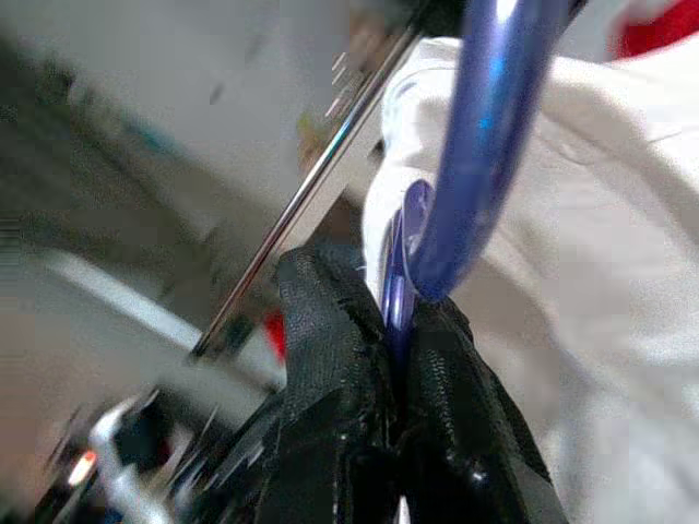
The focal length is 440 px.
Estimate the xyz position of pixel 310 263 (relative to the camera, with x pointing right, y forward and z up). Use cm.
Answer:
(-0.7, 8.5, -0.2)

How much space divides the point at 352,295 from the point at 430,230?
0.88 inches

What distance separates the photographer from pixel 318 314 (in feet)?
0.236

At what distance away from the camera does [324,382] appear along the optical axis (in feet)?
0.202

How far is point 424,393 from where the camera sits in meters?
0.062

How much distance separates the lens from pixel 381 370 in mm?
63

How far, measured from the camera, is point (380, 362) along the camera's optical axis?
2.51 inches

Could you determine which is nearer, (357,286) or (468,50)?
(468,50)

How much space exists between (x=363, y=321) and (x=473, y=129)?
3.3cm

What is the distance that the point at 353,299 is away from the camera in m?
0.074

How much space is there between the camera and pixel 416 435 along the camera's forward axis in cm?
6.1

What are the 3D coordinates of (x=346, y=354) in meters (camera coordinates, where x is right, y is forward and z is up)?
(0.000, 0.064, -0.014)

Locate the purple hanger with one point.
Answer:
[482,141]

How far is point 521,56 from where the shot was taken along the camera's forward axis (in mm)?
54
